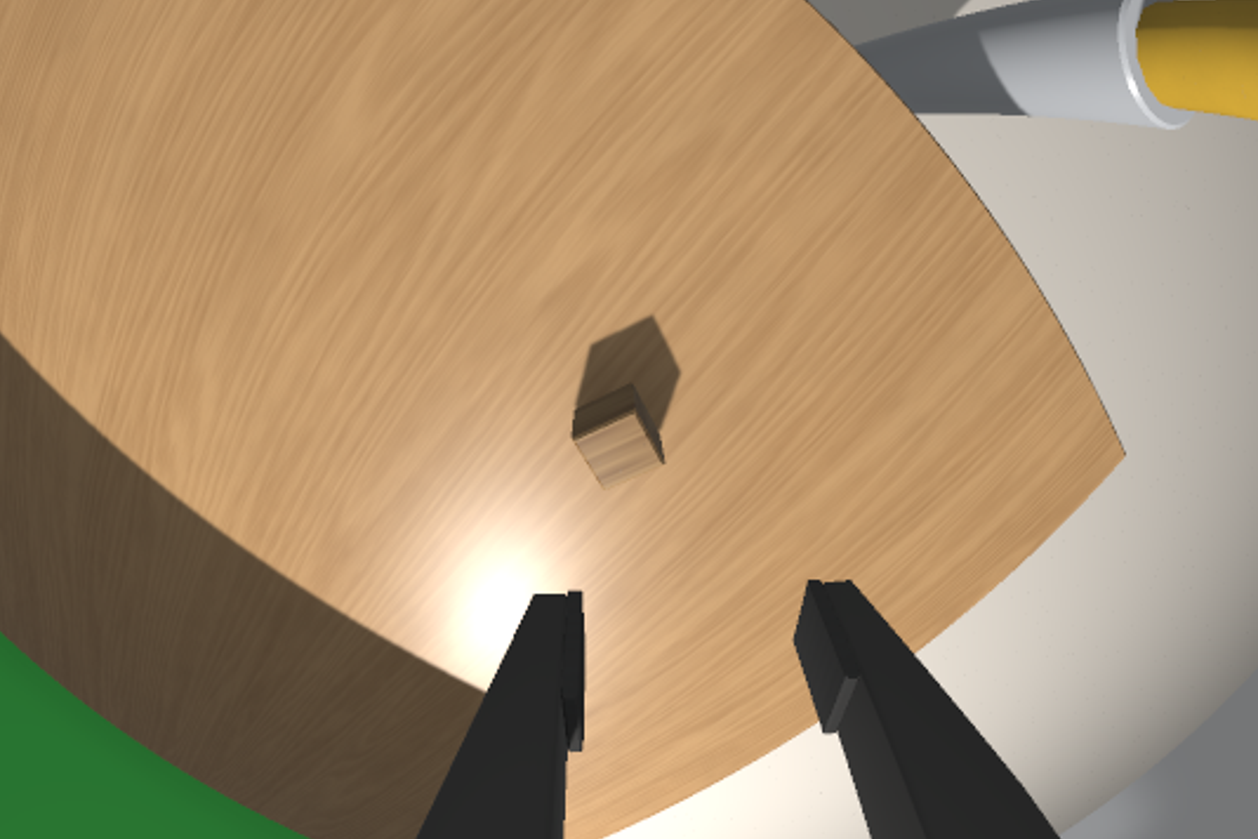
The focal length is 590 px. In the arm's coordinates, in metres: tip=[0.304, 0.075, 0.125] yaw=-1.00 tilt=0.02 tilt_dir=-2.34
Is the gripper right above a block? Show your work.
Block: at (618, 437)
Spot straight below the gripper: (636, 305)
Gap right in the image ≈ -0.010 m
Gap up in the image ≈ -0.052 m
Image right, in the arm's axes = (cos(yaw), sin(yaw)) = (cos(-1.00), sin(-1.00)) = (0.540, -0.841)
Image up, in the arm's axes = (-sin(yaw), cos(yaw)) = (0.841, 0.540)
Move = gap right * image right + gap up * image up = -0.010 * (0.540, -0.841) + (-0.052) * (0.841, 0.540) = (-0.049, -0.020) m
Target = tip + move = (0.304, 0.075) + (-0.049, -0.020) = (0.255, 0.055) m
Distance to move = sqrt((-0.049)^2 + (-0.020)^2) = 0.053 m
Lined up (within 0.02 m)? 0.053 >= 0.02, so no
